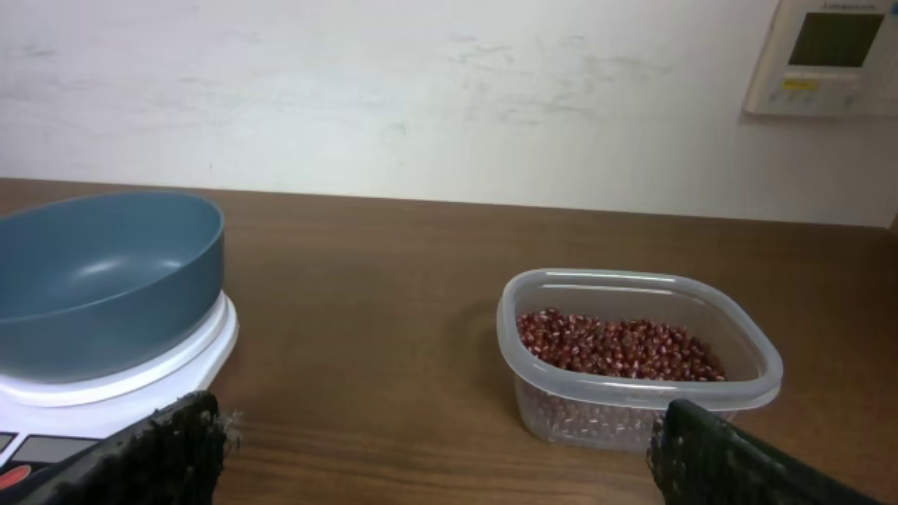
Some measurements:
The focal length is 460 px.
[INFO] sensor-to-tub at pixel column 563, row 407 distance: 26.2 centimeters
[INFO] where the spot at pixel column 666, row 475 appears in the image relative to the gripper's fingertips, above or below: below
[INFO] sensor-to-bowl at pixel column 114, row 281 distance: 35.9 centimeters
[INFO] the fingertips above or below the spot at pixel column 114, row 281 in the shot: below
